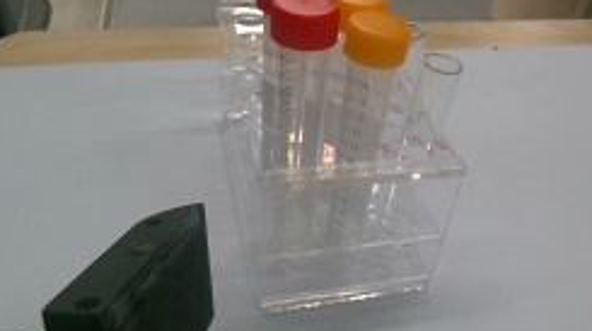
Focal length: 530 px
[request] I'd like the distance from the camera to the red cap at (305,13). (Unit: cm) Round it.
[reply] 15 centimeters
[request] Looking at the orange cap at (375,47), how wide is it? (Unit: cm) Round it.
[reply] 2 centimeters
